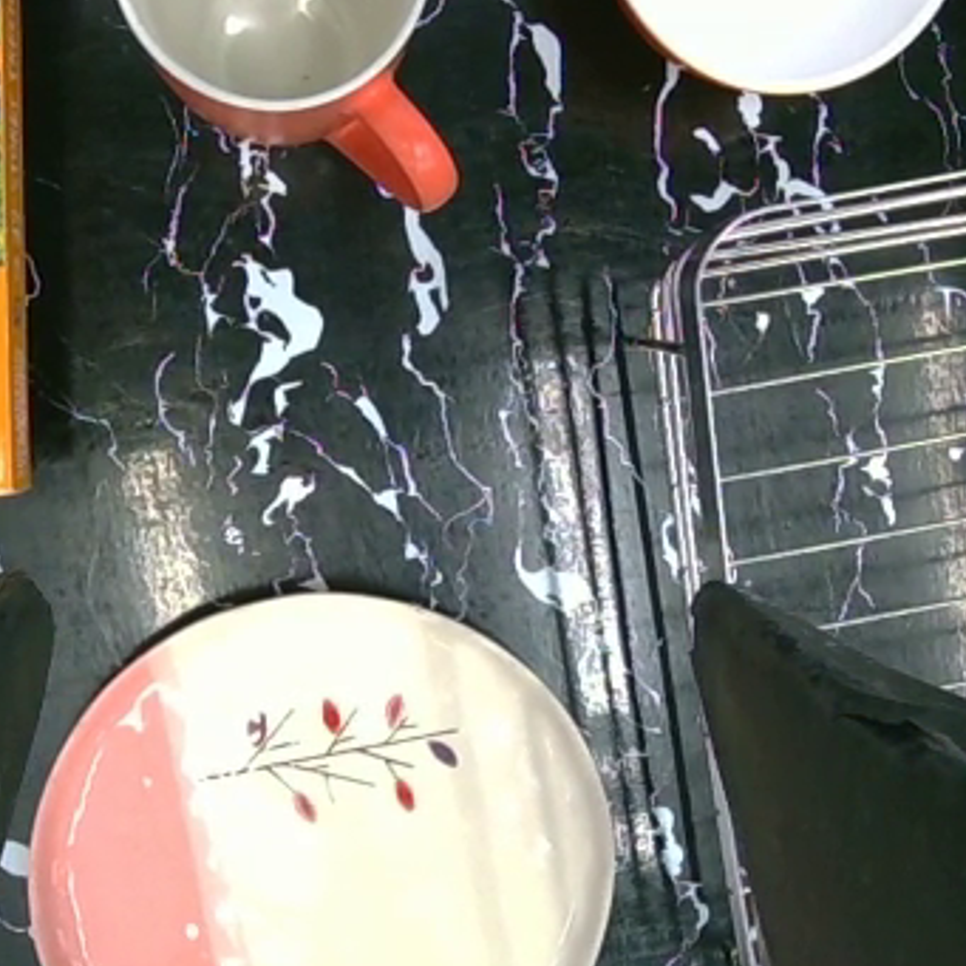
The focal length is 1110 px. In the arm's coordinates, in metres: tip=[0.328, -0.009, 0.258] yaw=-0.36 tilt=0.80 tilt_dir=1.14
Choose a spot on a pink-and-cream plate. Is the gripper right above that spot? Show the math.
Pink-and-cream plate: pixel (324, 851)
Going straight down, the gripper lands at: (331, 462)
Gap right in the picture ≈ -0.002 m
Gap up in the picture ≈ -0.141 m
Picture right, in the arm's axes = (cos(yaw), sin(yaw)) = (cos(-0.36), sin(-0.36)) = (0.936, -0.352)
Picture up, in the arm's axes = (-sin(yaw), cos(yaw)) = (0.352, 0.936)
Move = gap right × picture right + gap up × picture up = -0.002 × (0.936, -0.352) + (-0.141) × (0.352, 0.936) = (-0.052, -0.131) m
Goal = tip + move = (0.328, -0.009) + (-0.052, -0.131) = (0.276, -0.140) m
Distance to move = √((-0.052)² + (-0.131)²) = 0.141 m
Lined up (within 0.02 m)? 0.141 ≥ 0.02, so no
